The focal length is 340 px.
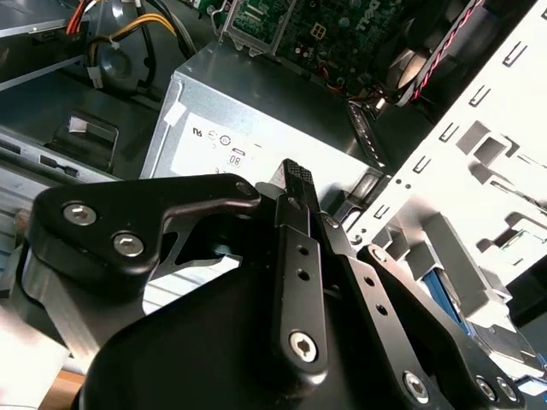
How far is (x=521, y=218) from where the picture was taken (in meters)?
0.398

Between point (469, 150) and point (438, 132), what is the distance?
17.6 centimetres

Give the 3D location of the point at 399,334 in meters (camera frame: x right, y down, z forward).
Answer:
(0.029, 0.030, 0.077)

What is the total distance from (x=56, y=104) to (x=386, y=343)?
321mm

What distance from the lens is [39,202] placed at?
7.1 cm

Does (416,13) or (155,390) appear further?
(416,13)

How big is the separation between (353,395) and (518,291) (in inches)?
77.59

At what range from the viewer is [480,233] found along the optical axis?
0.422m

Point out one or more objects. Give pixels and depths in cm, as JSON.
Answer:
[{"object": "bright blue strip", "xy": [439, 292], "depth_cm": 38.9}]

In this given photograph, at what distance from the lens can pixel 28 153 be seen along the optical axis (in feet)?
0.676

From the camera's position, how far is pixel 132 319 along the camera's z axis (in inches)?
2.71

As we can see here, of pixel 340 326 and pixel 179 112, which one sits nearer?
pixel 340 326

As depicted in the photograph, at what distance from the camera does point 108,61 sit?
0.323 metres

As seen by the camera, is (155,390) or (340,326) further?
(340,326)

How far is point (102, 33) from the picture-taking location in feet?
1.016

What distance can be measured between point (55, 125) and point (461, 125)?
283 mm

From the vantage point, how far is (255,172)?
0.218 meters

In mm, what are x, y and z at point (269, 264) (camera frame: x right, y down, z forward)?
(-1, 16, 91)
